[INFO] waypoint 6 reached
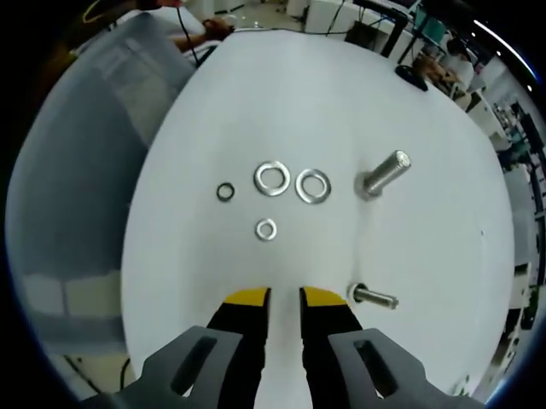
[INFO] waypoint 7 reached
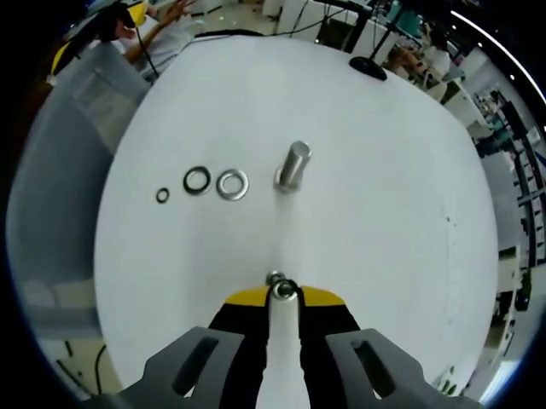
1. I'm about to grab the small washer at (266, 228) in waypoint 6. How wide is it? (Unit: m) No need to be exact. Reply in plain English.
I'd put it at 0.02 m.
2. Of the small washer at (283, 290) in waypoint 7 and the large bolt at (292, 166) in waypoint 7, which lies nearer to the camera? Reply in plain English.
The small washer is nearer the lens.
